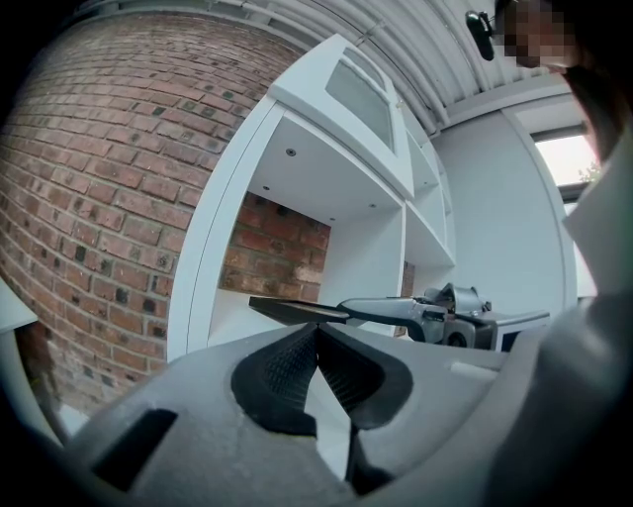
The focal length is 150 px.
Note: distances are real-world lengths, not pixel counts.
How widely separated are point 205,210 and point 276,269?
13.82 inches

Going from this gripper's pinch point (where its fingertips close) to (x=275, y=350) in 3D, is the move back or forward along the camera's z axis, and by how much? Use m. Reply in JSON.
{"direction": "back", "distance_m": 0.043}

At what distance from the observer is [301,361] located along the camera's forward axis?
0.263ft

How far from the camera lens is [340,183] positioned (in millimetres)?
242

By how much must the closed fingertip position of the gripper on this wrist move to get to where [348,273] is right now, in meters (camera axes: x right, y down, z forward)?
(0.065, -0.002, 0.232)

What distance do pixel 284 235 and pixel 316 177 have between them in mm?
243

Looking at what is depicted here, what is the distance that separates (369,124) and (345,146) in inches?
4.33

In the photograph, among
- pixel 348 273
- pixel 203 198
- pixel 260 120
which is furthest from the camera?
pixel 348 273

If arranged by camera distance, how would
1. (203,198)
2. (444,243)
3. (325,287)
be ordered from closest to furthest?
(203,198)
(325,287)
(444,243)

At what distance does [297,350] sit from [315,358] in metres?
0.030

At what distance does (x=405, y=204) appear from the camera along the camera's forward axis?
0.274 m

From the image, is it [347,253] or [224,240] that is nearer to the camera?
[224,240]

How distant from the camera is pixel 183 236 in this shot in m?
0.296

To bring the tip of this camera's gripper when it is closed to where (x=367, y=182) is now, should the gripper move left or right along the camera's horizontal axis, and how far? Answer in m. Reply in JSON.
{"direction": "right", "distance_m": 0.073}

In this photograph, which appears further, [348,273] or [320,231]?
[320,231]

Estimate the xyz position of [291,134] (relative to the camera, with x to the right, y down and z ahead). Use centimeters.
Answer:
(-3.3, -14.8, 15.8)

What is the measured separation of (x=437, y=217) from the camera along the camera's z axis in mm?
530

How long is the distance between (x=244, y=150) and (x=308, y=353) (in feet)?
0.547

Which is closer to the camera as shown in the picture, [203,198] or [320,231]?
[203,198]

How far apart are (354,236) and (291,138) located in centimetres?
25.5

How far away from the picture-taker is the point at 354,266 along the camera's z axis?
0.333 m

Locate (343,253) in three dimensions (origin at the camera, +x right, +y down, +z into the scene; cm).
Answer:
(6.7, 0.6, 37.5)

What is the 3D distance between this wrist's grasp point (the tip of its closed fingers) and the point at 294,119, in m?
0.213

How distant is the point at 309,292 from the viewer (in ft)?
1.601

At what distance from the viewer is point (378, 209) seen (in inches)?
11.61

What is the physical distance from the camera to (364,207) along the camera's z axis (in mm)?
300

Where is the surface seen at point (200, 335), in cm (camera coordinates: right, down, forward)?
(-8.5, 6.1, 8.3)
